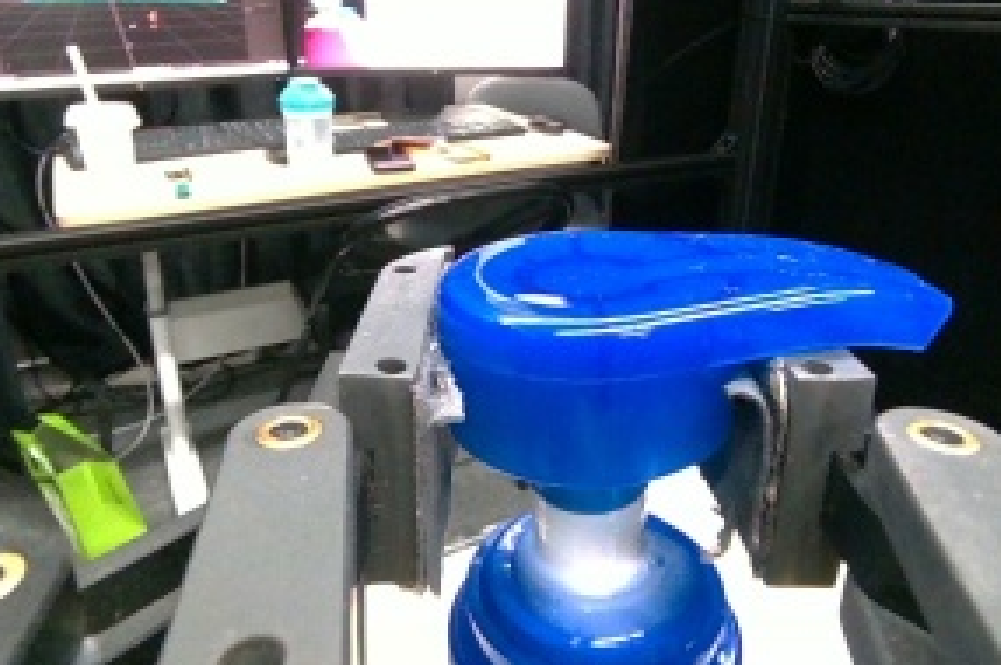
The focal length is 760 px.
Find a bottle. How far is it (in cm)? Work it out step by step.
Position in the image: (306, 103)
Edges: (308, 78), (308, 166)
Apparent span = 166 - 78 = 88 px
Actual span ≈ 14.8 cm
Distance = focal length * actual span / apparent span = 760 * 14.8 / 88 = 127.8 cm
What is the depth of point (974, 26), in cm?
107.0
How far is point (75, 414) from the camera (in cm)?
187.0
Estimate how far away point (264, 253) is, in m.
2.01
